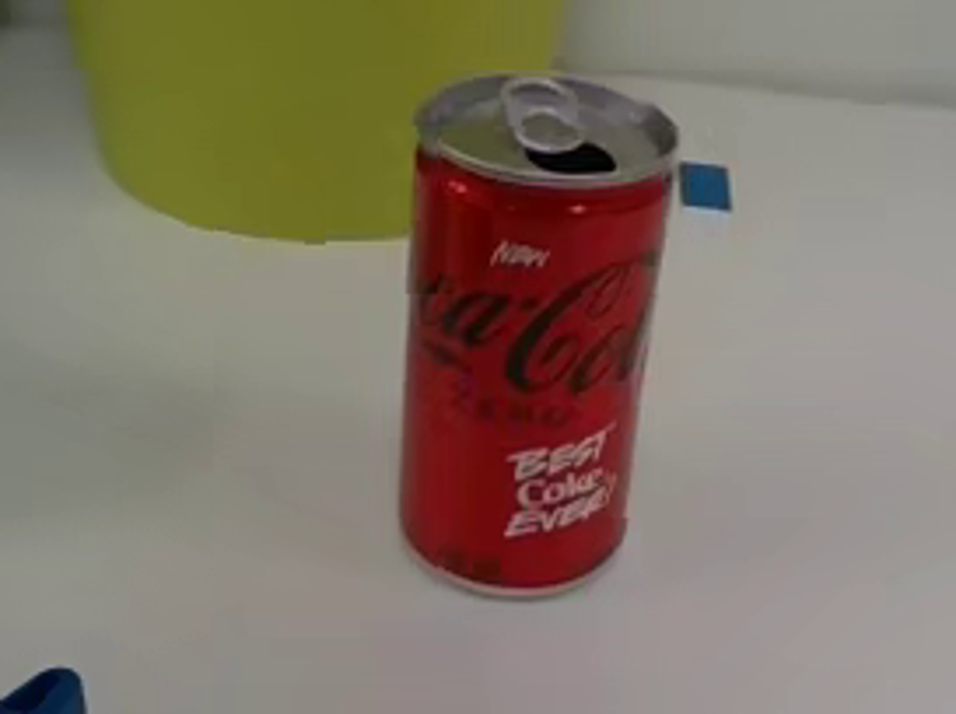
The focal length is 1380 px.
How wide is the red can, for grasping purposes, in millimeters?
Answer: 48
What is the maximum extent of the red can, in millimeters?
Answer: 112
